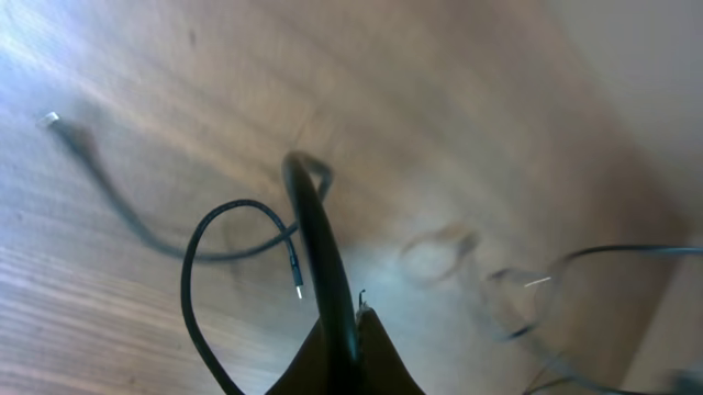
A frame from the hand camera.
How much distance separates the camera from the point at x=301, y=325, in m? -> Approx. 0.386 m.
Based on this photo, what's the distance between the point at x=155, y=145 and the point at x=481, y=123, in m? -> Approx. 0.368 m.
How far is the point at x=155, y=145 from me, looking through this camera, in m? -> Approx. 0.291 m.
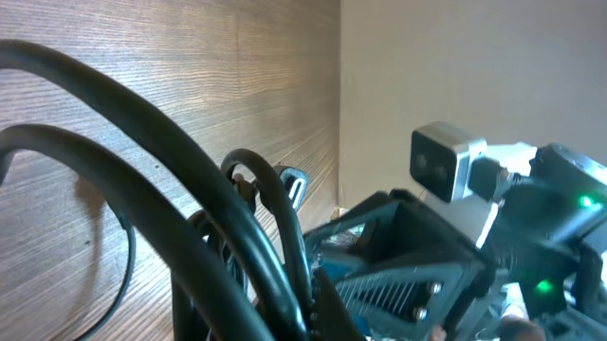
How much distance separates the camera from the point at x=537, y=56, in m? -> Approx. 0.657 m.
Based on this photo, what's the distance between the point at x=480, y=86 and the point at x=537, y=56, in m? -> Approx. 0.119 m.
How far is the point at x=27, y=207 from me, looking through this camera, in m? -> Approx. 0.196 m.
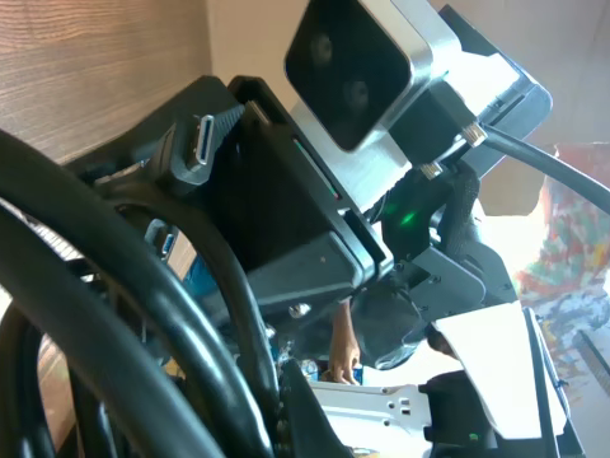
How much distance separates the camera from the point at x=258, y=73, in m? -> Approx. 0.789 m.
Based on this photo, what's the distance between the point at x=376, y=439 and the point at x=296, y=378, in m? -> Approx. 0.380 m.
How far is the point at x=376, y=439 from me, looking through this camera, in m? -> Approx. 0.408 m.
